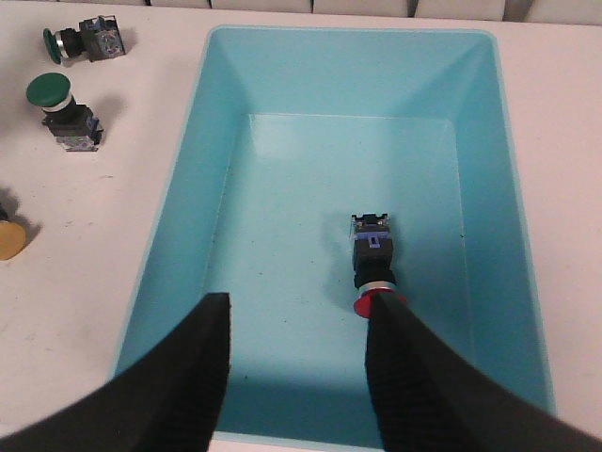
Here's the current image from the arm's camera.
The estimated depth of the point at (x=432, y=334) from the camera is 9 cm.
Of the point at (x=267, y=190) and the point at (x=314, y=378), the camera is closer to the point at (x=314, y=378).
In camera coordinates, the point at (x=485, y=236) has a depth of 34 cm.
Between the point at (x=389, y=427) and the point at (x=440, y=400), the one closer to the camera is the point at (x=440, y=400).
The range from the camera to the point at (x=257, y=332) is 36 cm.
